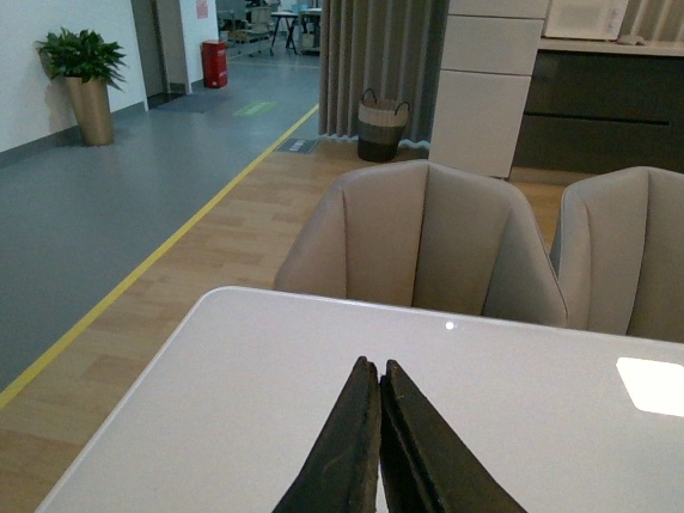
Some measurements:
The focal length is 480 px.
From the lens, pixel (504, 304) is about 31.3 inches away.
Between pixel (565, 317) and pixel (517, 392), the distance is 7.6 inches.
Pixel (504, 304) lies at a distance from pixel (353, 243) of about 10.8 inches.
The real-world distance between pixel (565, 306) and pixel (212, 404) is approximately 21.4 inches.
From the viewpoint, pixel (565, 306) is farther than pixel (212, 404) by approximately 6.7 inches.
